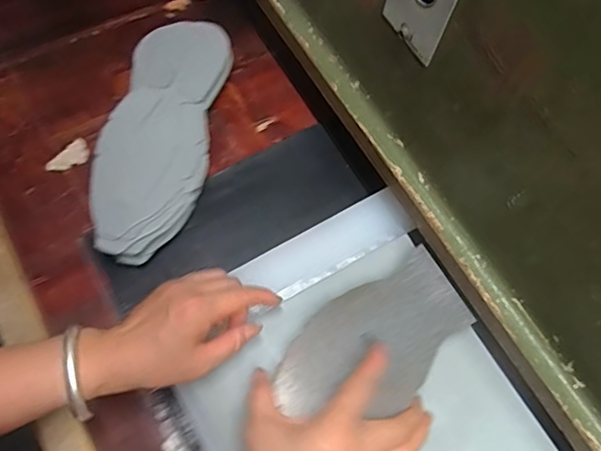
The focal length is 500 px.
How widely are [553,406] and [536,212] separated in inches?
6.05

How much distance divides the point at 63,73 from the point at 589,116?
54.5cm

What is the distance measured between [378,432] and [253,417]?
9.3 centimetres

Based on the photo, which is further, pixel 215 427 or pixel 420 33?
pixel 215 427

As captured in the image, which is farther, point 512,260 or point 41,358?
point 512,260

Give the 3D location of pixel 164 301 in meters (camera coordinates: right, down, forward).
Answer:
(-0.104, 0.058, 0.382)

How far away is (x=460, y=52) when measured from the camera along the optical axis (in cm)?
34.0

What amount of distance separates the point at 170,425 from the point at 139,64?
381 mm

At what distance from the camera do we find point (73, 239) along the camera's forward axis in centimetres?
49.2

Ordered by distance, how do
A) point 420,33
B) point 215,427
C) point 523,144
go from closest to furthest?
point 523,144 < point 420,33 < point 215,427

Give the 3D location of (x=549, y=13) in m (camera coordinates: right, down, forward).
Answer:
(0.134, -0.115, 0.271)

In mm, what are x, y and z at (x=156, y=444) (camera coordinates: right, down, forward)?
(-121, 184, 421)

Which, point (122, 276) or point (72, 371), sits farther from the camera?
point (122, 276)

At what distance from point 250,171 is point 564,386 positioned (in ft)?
1.138

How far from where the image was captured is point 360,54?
1.514ft

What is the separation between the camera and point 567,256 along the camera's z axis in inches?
13.24

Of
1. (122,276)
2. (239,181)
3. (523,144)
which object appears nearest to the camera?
(523,144)

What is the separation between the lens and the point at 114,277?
479 millimetres

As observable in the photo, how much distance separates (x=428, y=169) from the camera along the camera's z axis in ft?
1.442

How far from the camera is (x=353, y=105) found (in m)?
0.478

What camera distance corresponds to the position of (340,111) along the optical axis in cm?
49.5

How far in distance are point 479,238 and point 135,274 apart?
1.030 ft

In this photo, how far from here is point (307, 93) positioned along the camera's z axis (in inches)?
26.61
